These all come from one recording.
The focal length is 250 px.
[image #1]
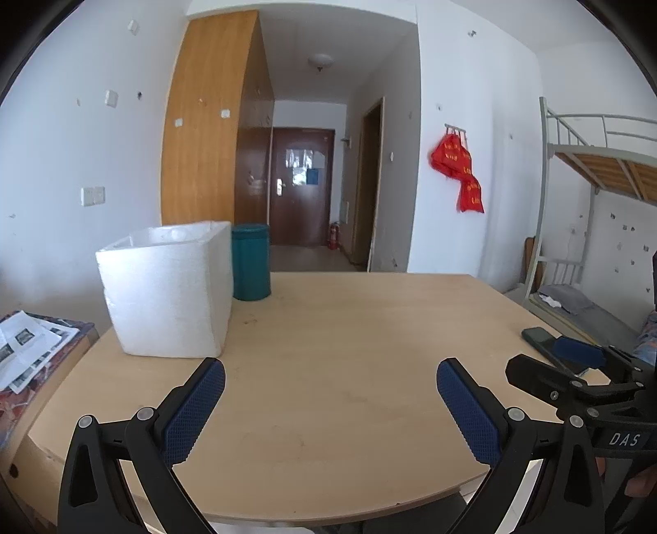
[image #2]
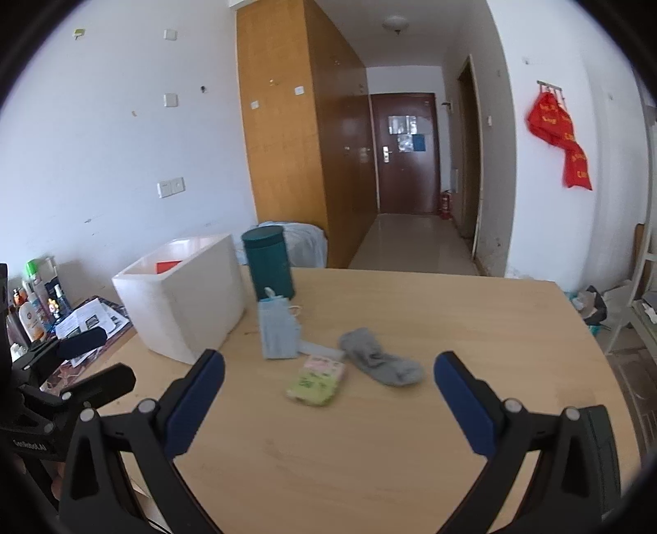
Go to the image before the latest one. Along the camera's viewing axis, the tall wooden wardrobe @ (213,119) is 1.32 metres out.
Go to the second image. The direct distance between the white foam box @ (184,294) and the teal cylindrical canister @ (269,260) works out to 0.18 metres.
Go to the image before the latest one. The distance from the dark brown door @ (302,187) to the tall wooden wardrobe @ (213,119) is 2.61 metres.
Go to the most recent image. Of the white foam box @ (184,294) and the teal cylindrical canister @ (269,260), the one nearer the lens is the white foam box.
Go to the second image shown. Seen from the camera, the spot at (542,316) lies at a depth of 0.35 metres.
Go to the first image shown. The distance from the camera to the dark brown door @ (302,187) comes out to 3.86 metres.
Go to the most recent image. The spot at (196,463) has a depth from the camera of 0.20 metres.
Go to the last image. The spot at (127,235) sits 0.88 metres from the camera.
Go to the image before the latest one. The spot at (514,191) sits 1.71 metres from the camera.
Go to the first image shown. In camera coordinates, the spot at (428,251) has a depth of 1.79 metres.
